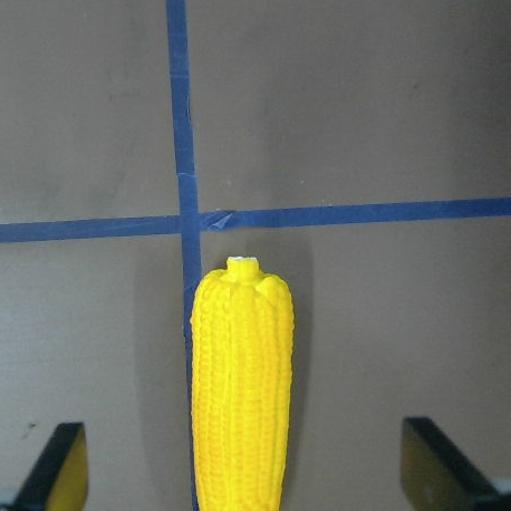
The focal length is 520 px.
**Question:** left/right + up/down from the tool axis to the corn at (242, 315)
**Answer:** Move the gripper 0.6cm right and 1.8cm up.

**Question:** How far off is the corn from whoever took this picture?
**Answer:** Its depth is about 23.6cm.

